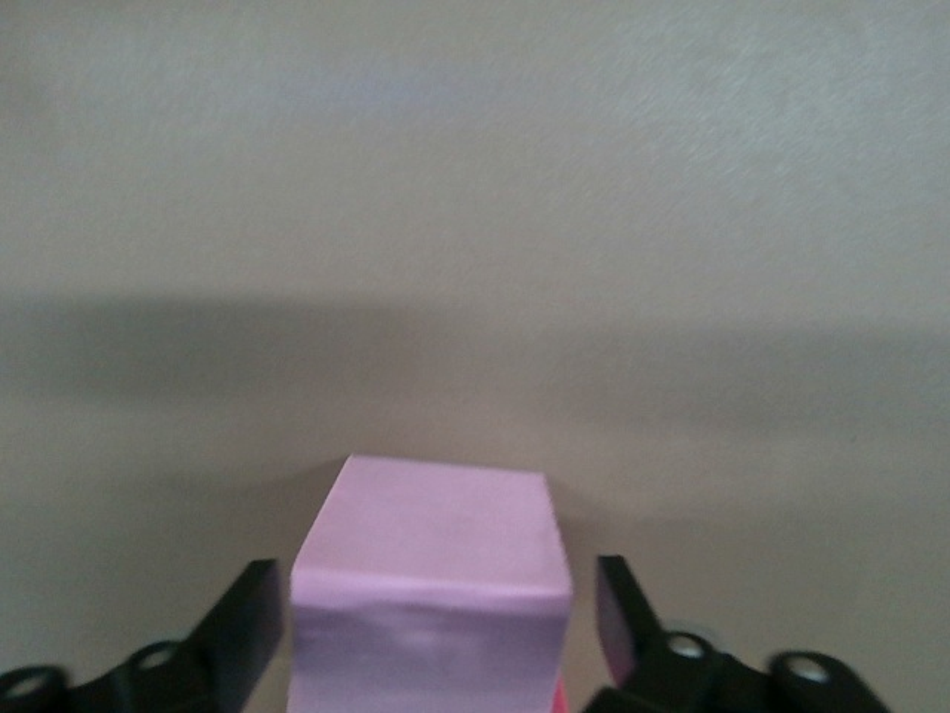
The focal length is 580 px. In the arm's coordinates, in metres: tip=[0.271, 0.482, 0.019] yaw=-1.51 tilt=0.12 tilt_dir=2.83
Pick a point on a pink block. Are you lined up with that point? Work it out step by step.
Pink block: pixel (431, 596)
Going straight down, the gripper lands at: (440, 568)
Offset right in the image ≈ 0.002 m
Offset up in the image ≈ 0.019 m, ignoring height (the point only appears below the landing spot because of the viewpoint)
Image right, in the arm's axes = (cos(yaw), sin(yaw)) = (cos(-1.51), sin(-1.51)) = (0.061, -0.998)
Image up, in the arm's axes = (-sin(yaw), cos(yaw)) = (0.998, 0.061)
Move = offset right × image right + offset up × image up = 0.002 × (0.061, -0.998) + 0.019 × (0.998, 0.061) = (0.019, -0.001) m
New position = tip + move = (0.271, 0.482) + (0.019, -0.001) = (0.290, 0.481) m
Length of the move = √(0.019² + (-0.001)²) = 0.019 m
Lined up (within 0.02 m)? 0.019 < 0.02, so yes
